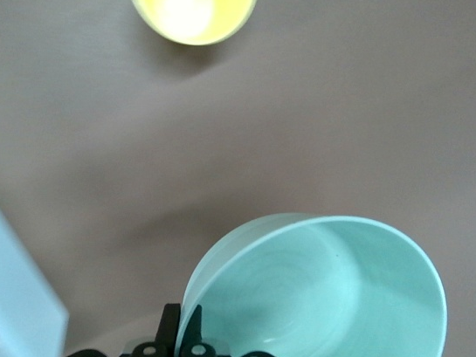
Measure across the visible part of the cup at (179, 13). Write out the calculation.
Actual span: about 7.6 cm
Edges: (140, 13), (250, 13)
Span in pixels = 250 - 140 = 110 px
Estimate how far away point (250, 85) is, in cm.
30.5
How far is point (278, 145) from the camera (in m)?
0.328
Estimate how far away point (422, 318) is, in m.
0.156
